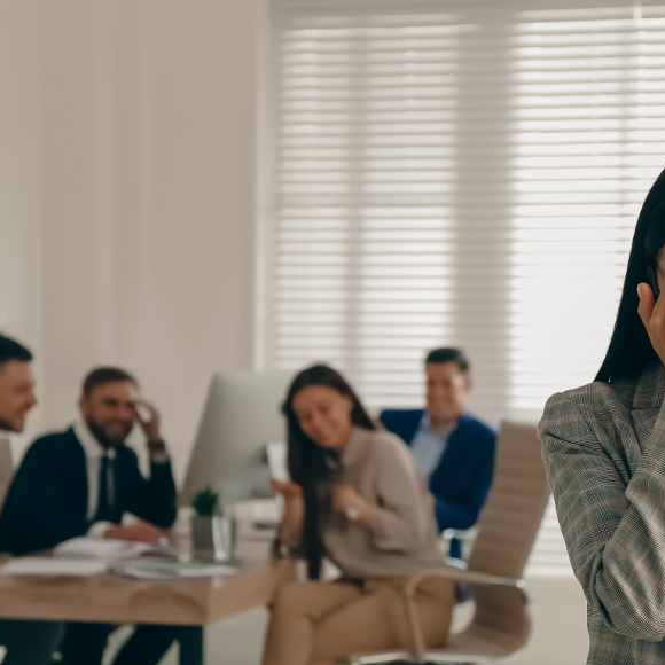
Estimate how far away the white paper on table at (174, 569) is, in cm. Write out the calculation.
Edge pixels: (112, 566), (238, 572)
Real size ≈ 33.6 cm
Size in pixels = √((238 − 112)² + (572 − 566)²) = 126 px
Focal length ≈ 1120 px
Depth = focal length × real size / size in pixels = 1120 × 33.6 / 126 = 298.7 cm
